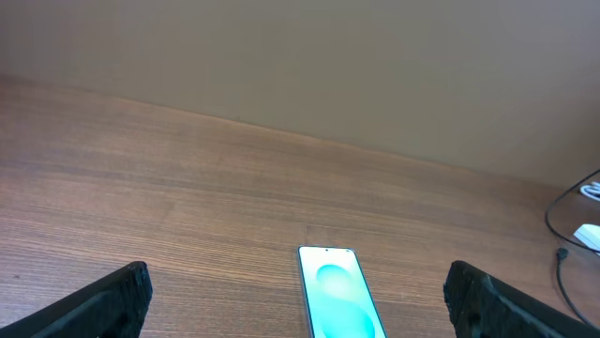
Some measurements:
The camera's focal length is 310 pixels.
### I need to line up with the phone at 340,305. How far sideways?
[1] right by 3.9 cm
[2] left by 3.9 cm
1

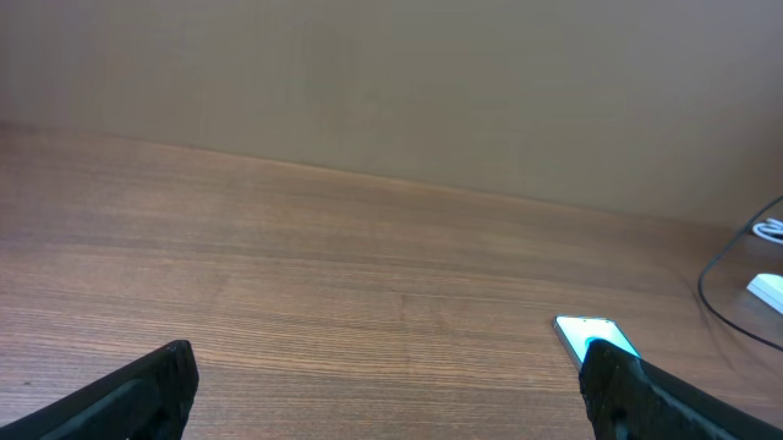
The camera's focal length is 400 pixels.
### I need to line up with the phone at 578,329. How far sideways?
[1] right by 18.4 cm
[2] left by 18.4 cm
1

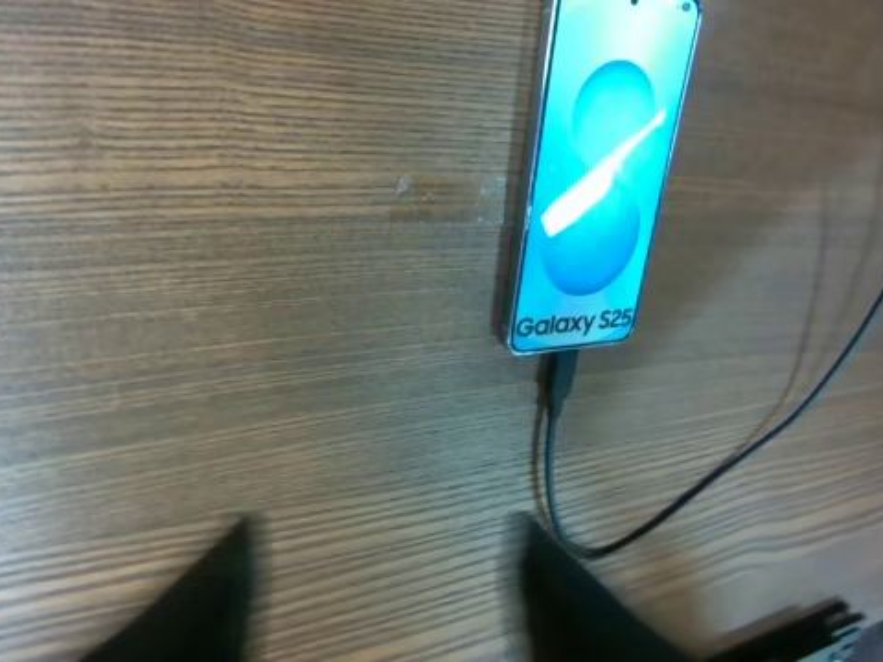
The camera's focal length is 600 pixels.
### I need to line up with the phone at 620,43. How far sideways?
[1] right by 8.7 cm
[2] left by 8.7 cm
1

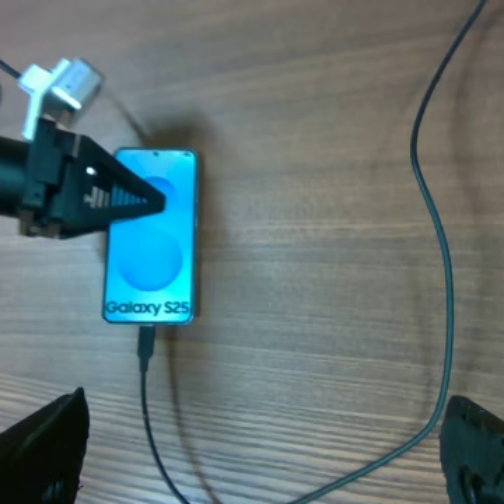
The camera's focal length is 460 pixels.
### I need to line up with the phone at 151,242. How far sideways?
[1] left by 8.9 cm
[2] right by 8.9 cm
1

